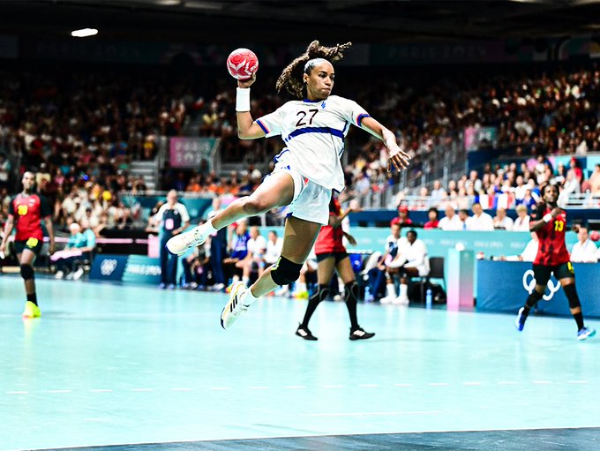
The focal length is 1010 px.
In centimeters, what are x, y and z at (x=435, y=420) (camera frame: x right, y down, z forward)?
(97, 139, 723)

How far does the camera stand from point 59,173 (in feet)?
118

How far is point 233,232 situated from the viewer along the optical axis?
2334 cm

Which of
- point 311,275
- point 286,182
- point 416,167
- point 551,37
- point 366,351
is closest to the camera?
point 286,182

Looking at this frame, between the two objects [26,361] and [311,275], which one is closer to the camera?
[26,361]

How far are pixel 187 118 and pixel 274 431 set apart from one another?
117ft

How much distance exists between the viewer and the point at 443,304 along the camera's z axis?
20.1 meters

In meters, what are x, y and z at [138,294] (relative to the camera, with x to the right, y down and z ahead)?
(-3.40, 1.45, 21.39)

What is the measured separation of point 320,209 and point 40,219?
24.8 ft

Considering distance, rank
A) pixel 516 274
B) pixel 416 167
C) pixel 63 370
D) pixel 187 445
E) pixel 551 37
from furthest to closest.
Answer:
pixel 551 37
pixel 416 167
pixel 516 274
pixel 63 370
pixel 187 445

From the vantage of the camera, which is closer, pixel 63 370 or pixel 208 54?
pixel 63 370

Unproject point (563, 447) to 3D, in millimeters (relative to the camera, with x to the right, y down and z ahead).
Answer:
(1605, 1355, 6172)

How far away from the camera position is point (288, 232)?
8328 millimetres

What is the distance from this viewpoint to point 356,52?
43.5 metres

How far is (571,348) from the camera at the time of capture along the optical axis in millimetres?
12484

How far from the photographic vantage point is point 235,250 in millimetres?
22344

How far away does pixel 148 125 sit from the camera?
40.6 m

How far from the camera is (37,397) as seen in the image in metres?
7.89

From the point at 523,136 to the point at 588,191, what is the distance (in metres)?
8.14

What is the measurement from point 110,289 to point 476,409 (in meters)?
16.2

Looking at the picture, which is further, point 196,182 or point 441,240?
point 196,182

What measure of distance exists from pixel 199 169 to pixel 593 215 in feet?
62.5

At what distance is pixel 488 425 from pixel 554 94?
2794cm
